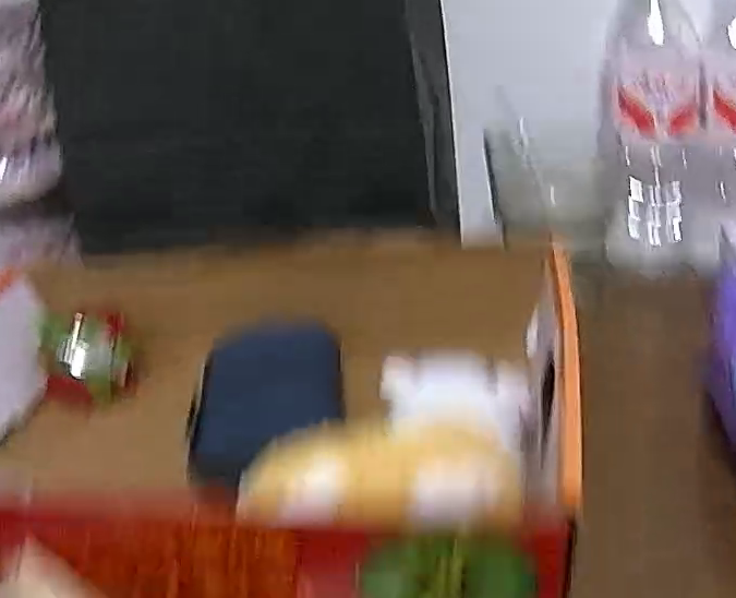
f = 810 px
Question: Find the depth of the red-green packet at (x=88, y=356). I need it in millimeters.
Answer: ~433 millimeters.

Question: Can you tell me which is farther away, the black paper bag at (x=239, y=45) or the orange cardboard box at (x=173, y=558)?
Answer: The black paper bag.

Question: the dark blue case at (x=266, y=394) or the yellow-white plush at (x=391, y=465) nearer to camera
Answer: The yellow-white plush.

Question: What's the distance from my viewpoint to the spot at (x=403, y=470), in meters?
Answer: ~0.264 meters.

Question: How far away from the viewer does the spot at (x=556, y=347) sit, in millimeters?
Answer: ~328 millimeters.

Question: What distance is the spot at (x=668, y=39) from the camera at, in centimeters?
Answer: ~48.1 centimeters.

